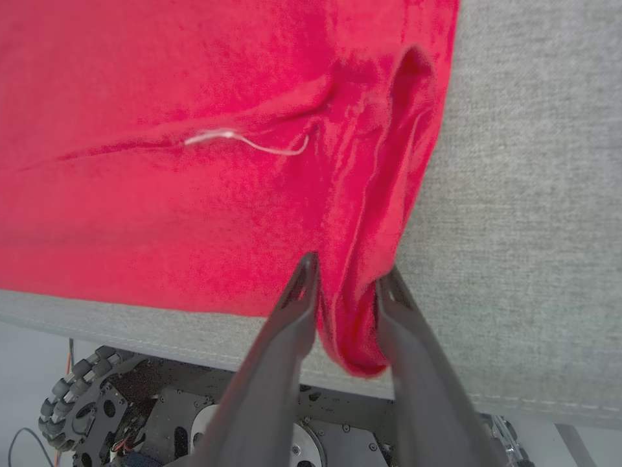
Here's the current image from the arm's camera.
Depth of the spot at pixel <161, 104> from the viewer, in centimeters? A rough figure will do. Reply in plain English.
The range from the camera to the spot at pixel <161, 104> is 13 cm.
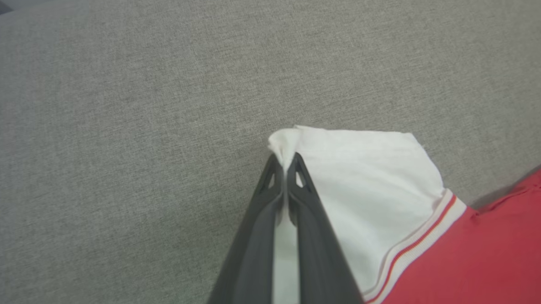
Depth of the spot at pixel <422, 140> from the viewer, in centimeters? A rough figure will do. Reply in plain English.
The range from the camera to the spot at pixel <422, 140> is 16 cm.
